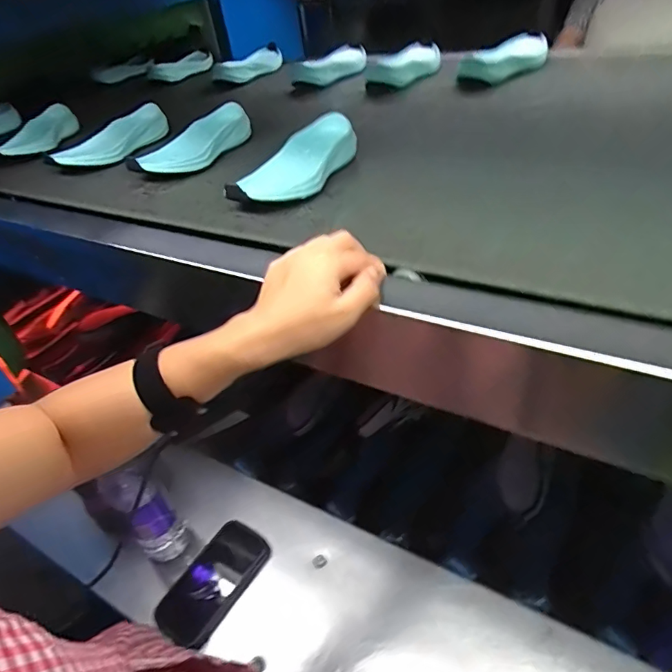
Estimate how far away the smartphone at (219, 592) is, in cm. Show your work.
Edge pixels: (252, 529), (170, 639)
True span parallel to the image plane ≈ 18.2 cm
Apparent span = √((252 − 170)² + (639 − 529)²) = 137 px
Focal length ≈ 490 px
Distance from the camera = focal length × true span ÷ apparent span = 490 × 18.2 ÷ 137 = 65.1 cm
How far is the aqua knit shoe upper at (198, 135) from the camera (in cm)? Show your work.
Edge pixels: (142, 171), (243, 108)
True span parallel to the image plane ≈ 16.5 cm
Apparent span = √((243 − 142)² + (171 − 108)²) = 119 px
Distance from the camera = focal length × true span ÷ apparent span = 490 × 16.5 ÷ 119 = 67.9 cm
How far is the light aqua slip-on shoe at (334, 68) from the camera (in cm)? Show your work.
Edge pixels: (291, 81), (366, 54)
True span parallel to the image plane ≈ 15.3 cm
Apparent span = √((366 − 291)² + (81 − 54)²) = 80 px
Distance from the camera = focal length × true span ÷ apparent span = 490 × 15.3 ÷ 80 = 93.7 cm
